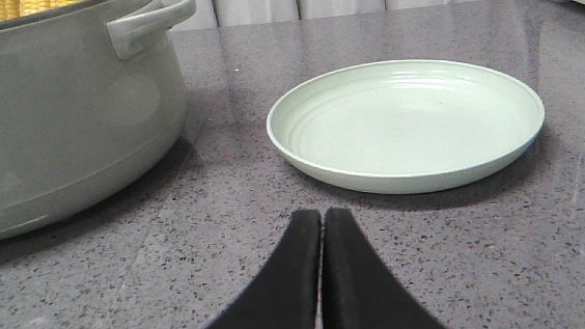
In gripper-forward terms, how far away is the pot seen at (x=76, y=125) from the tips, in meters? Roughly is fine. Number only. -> 0.18
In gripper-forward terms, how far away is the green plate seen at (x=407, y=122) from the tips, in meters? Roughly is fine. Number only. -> 0.27
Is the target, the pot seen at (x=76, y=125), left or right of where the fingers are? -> left
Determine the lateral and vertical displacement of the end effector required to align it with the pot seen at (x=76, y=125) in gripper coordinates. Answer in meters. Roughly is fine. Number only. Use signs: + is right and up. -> -0.14, -0.04
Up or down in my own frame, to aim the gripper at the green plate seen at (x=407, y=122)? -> down
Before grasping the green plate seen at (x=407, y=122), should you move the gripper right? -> Yep.
